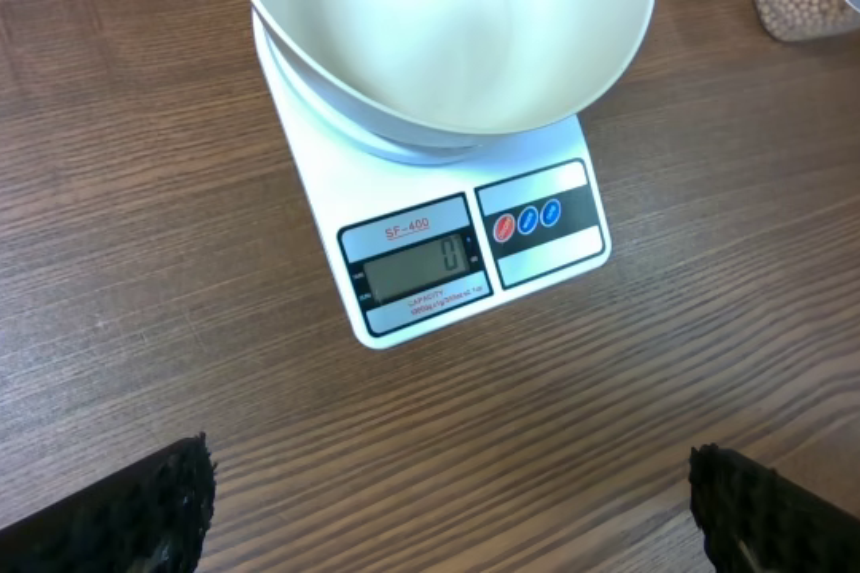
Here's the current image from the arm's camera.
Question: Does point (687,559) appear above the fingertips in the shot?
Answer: no

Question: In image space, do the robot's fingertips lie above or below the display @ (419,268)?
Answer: below

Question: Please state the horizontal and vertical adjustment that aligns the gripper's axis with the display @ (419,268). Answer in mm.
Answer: left by 22 mm, down by 32 mm

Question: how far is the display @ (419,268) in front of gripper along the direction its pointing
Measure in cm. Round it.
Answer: 16 cm

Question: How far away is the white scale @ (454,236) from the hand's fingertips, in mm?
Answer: 177 mm

